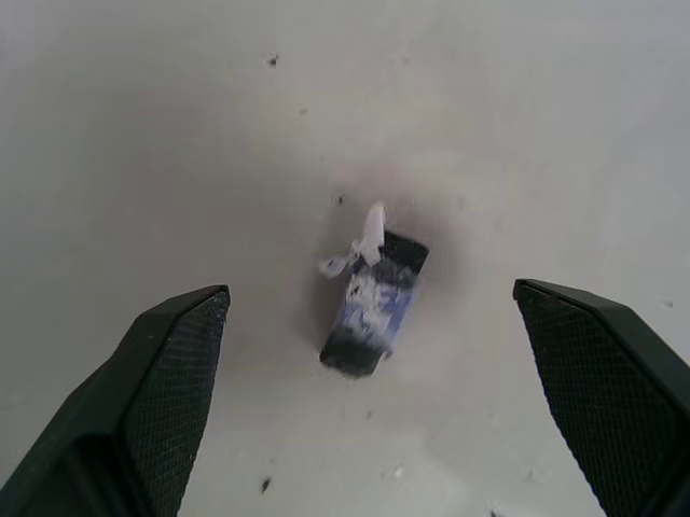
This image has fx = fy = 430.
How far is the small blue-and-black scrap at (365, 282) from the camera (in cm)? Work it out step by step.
True size ≈ 3.9 cm
Edges: (333, 367), (386, 230)
Size in pixels = √((386 − 333)² + (367 − 230)²) = 147 px
Depth = focal length × true size / size in pixels = 430 × 3.9 / 147 = 11.4 cm
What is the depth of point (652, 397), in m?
0.061
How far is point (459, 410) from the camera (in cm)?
12.6
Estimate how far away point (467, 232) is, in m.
0.132
